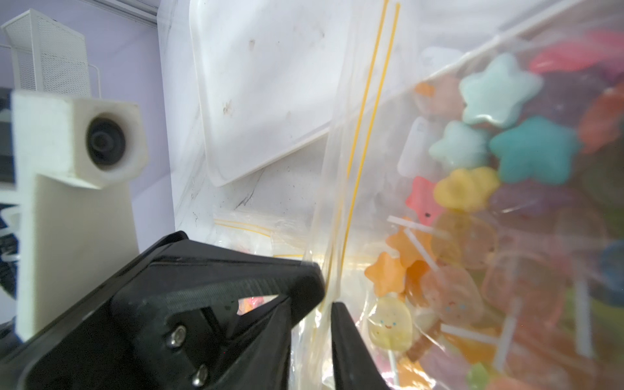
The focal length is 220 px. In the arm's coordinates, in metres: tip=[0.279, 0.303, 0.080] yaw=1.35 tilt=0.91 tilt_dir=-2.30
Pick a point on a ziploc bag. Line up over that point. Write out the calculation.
Ziploc bag: pixel (466, 245)
Going straight down, the gripper lands at: (369, 282)
Offset right in the picture ≈ 0.045 m
Offset up in the picture ≈ 0.029 m
Picture right, in the arm's axes = (cos(yaw), sin(yaw)) = (cos(1.35), sin(1.35)) = (0.219, 0.976)
Picture up, in the arm's axes = (-sin(yaw), cos(yaw)) = (-0.976, 0.219)
Move = offset right × picture right + offset up × picture up = 0.045 × (0.219, 0.976) + 0.029 × (-0.976, 0.219) = (-0.018, 0.050) m
New position = tip + move = (0.279, 0.303) + (-0.018, 0.050) = (0.261, 0.353) m
Length of the move = √((-0.018)² + 0.050²) = 0.053 m
Lined up before moving (within 0.02 m)? 0.053 ≥ 0.02, so no
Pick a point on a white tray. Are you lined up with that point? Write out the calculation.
White tray: pixel (269, 47)
Going straight down, the gripper lands at: (369, 282)
Offset right in the picture ≈ -0.120 m
Offset up in the picture ≈ 0.170 m
Picture right, in the arm's axes = (cos(yaw), sin(yaw)) = (cos(1.35), sin(1.35)) = (0.219, 0.976)
Picture up, in the arm's axes = (-sin(yaw), cos(yaw)) = (-0.976, 0.219)
Move = offset right × picture right + offset up × picture up = -0.120 × (0.219, 0.976) + 0.170 × (-0.976, 0.219) = (-0.192, -0.080) m
New position = tip + move = (0.279, 0.303) + (-0.192, -0.080) = (0.087, 0.223) m
Length of the move = √((-0.192)² + (-0.080)²) = 0.208 m
Lined up (within 0.02 m)? 0.208 ≥ 0.02, so no
